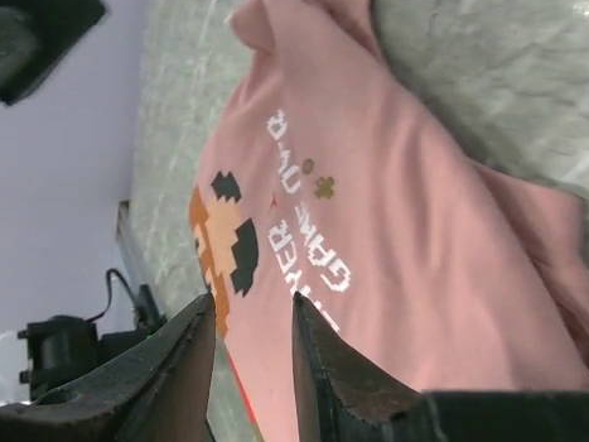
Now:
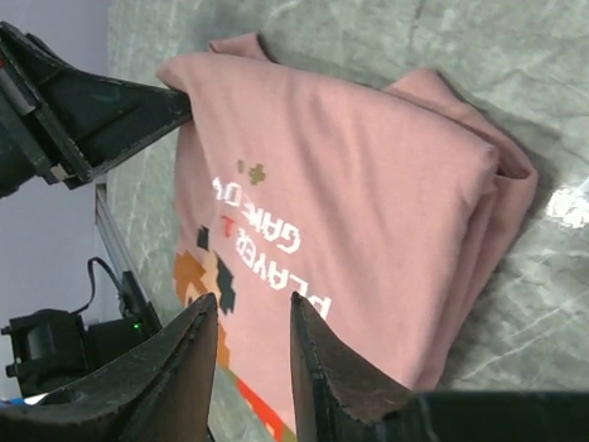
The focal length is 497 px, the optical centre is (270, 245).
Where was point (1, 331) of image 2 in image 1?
[18, 335]
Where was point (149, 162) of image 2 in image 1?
[173, 174]
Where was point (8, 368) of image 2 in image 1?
[21, 374]
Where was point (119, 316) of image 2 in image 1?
[132, 327]
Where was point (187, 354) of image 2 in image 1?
on the gripper
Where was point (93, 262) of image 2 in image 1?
[111, 273]
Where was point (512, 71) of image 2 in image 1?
[531, 46]
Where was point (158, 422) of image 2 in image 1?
on the gripper
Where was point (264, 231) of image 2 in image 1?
moved
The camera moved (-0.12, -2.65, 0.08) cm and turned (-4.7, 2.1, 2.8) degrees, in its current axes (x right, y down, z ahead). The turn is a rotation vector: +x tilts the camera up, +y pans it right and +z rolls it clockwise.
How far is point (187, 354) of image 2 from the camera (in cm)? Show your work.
In image 1: it moves with the camera, so can't triangulate
Depth by eye ≈ 9.9 cm
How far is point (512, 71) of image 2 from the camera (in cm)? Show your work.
In image 1: (531, 46)
Lens distortion: small
With the camera's turn undone = (531, 46) rotated by (4.7, -2.1, -2.8) degrees = (506, -11)
Disparity in y = -11 − 71 = -82 px
Pixels from centre = -11 − 245 = -256 px
Depth = (focal length × move down − pixels from centre × move ahead) ÷ disparity = (497 × (-2.65) − (-256) × 0.08) ÷ (-82) = (-1317.05 − (-20.48)) ÷ (-82) = -1296.57 ÷ (-82) = 15.8 cm
